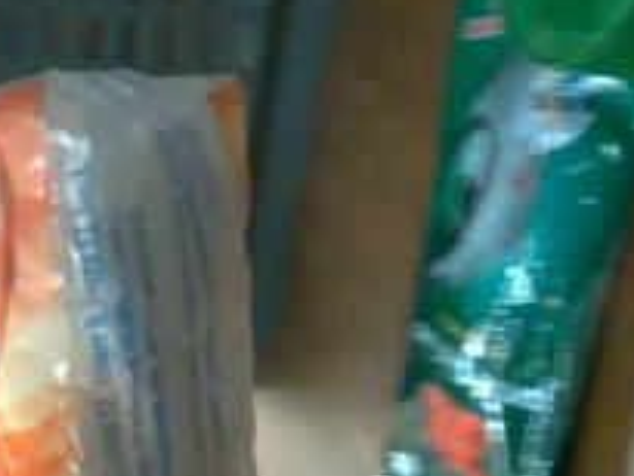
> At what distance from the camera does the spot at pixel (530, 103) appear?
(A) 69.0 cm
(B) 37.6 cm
(B) 37.6 cm
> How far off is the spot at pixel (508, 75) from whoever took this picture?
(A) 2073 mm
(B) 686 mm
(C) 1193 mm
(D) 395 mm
(D) 395 mm
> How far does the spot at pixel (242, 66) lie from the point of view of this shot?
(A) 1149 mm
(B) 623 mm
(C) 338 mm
(B) 623 mm
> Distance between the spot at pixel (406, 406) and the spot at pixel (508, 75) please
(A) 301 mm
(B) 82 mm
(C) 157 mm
(C) 157 mm
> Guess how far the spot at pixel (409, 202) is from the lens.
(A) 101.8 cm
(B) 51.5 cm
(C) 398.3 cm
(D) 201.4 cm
(B) 51.5 cm
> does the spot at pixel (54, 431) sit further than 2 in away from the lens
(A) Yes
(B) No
(A) Yes
